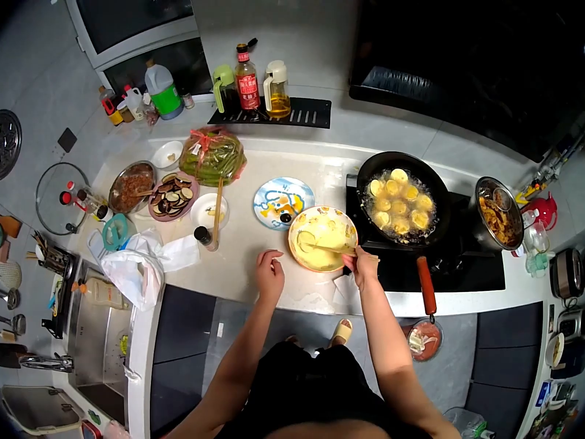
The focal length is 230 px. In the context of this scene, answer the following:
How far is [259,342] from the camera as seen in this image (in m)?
0.427

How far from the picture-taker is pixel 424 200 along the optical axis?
0.665 m

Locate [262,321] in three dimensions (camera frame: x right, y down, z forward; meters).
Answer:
(-0.064, 0.221, 0.450)

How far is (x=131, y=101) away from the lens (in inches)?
28.72

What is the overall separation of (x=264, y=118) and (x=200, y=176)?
0.324m

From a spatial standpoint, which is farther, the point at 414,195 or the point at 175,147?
the point at 175,147

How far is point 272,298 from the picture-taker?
481 mm

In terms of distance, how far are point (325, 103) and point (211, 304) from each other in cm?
126.8

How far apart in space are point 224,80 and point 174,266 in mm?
635

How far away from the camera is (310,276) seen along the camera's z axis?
670 mm

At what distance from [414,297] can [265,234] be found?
1.791 feet

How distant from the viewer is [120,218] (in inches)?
27.87

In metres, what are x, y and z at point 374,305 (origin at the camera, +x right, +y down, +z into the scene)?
(0.174, 0.182, 0.430)

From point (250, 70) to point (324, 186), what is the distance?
0.482 meters

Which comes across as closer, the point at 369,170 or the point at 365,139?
the point at 369,170

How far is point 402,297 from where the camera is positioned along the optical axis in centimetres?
64.0

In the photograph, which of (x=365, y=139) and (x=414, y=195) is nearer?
(x=414, y=195)

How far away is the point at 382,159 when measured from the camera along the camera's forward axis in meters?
0.670

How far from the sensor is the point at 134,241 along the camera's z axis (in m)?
0.640

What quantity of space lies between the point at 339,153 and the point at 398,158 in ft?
0.915

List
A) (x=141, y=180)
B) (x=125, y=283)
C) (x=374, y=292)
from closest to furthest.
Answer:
(x=374, y=292)
(x=125, y=283)
(x=141, y=180)

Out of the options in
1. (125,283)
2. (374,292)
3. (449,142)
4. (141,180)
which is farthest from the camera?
(141,180)

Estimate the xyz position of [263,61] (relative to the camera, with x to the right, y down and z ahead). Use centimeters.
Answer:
(-8.7, -47.4, 55.0)
